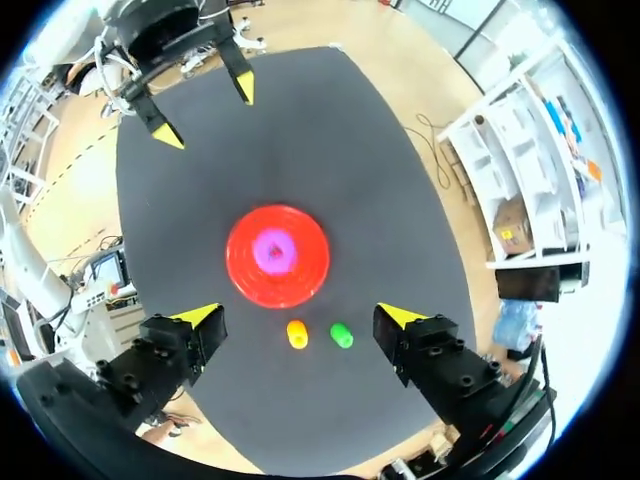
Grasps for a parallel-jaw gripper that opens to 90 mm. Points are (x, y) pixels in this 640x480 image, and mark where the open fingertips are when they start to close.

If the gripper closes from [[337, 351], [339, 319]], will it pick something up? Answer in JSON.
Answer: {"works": true}

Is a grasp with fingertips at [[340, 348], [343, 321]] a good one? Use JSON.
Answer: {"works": true}

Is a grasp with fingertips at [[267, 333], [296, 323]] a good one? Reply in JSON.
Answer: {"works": false, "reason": "finger_hits_object"}

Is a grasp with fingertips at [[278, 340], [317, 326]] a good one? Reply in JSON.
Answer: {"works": true}

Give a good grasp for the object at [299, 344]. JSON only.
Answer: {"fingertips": [[282, 335], [311, 328]]}

